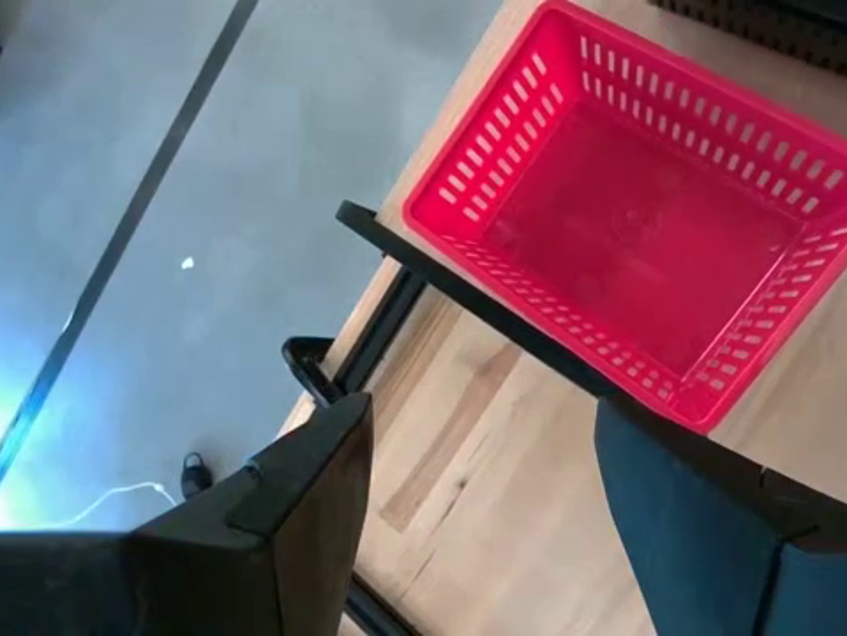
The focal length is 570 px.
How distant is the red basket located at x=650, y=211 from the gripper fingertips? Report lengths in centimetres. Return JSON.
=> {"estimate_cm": 19.6}
